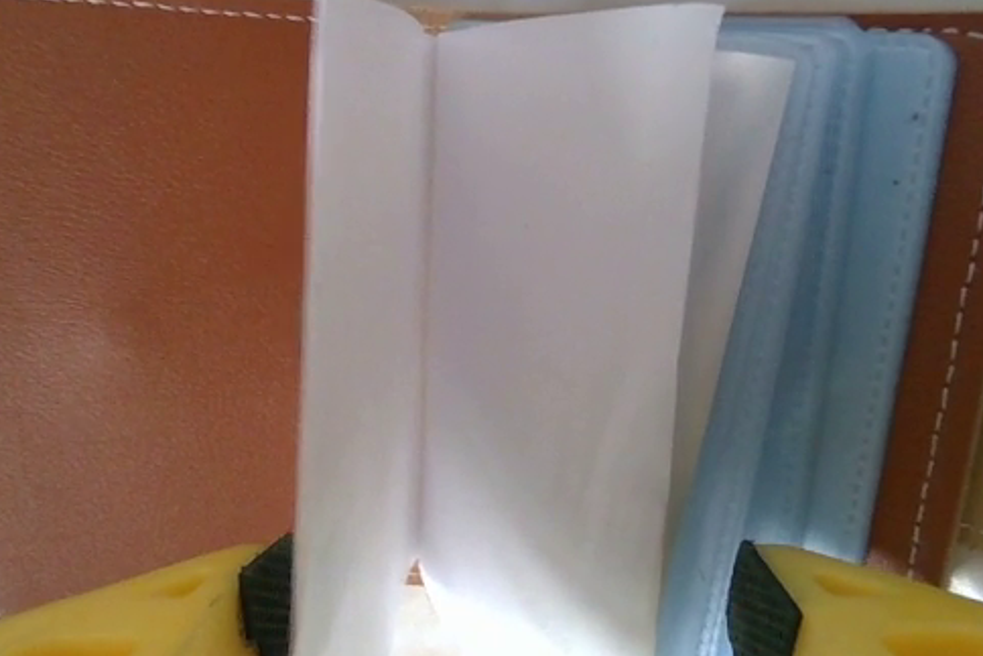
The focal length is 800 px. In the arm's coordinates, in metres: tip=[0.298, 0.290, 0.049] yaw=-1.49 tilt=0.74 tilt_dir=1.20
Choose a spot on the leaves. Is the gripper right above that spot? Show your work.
Leaves: at (549, 315)
Spot straight below the gripper: (568, 547)
Gap right in the image: about -0.003 m
Gap up in the image: about 0.029 m
Image right, in the arm's axes = (cos(yaw), sin(yaw)) = (cos(-1.49), sin(-1.49)) = (0.081, -0.997)
Image up, in the arm's axes = (-sin(yaw), cos(yaw)) = (0.997, 0.081)
Move = gap right * image right + gap up * image up = -0.003 * (0.081, -0.997) + 0.029 * (0.997, 0.081) = (0.029, 0.005) m
Goal = tip + move = (0.298, 0.290) + (0.029, 0.005) = (0.327, 0.295) m
Length of the move = sqrt(0.029^2 + 0.005^2) = 0.029 m
Lined up (within 0.02 m)? 0.029 >= 0.02, so no
